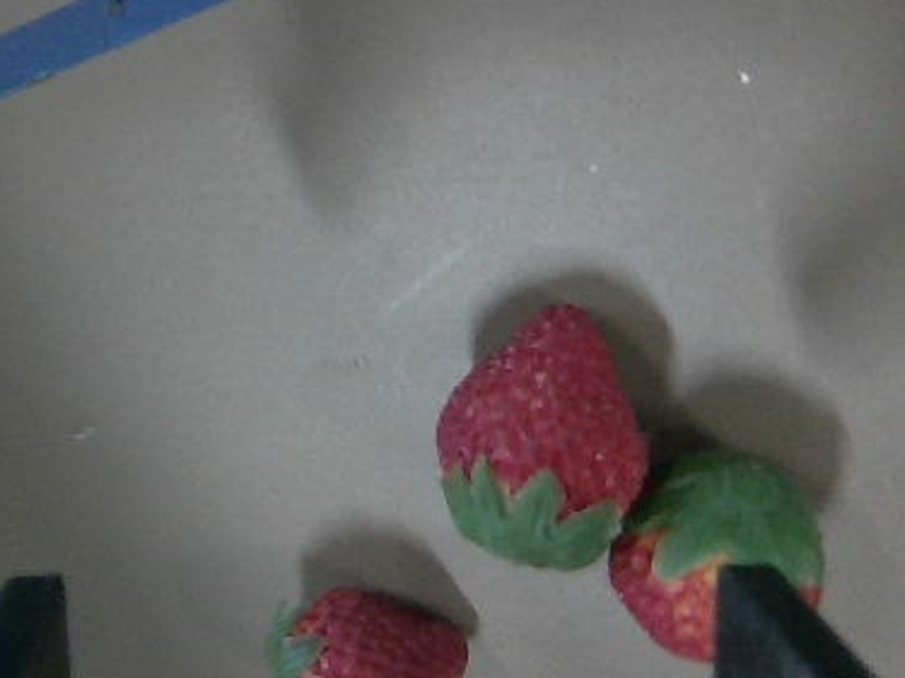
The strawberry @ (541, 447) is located 3 cm from the end effector's fingertips.
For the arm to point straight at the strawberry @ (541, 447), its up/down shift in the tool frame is 2 cm up.
